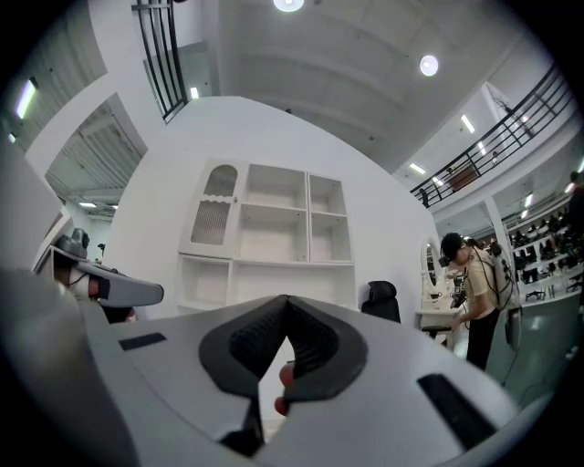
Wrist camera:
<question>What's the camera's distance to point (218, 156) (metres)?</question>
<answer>1.147 metres</answer>
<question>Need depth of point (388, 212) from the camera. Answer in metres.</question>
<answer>1.402 metres</answer>
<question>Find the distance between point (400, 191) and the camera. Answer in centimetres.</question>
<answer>164.8 centimetres</answer>
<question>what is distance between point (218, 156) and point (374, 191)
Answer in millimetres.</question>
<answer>1747 millimetres</answer>
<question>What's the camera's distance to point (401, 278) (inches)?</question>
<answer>44.9 inches</answer>
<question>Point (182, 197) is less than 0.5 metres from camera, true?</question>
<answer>no</answer>
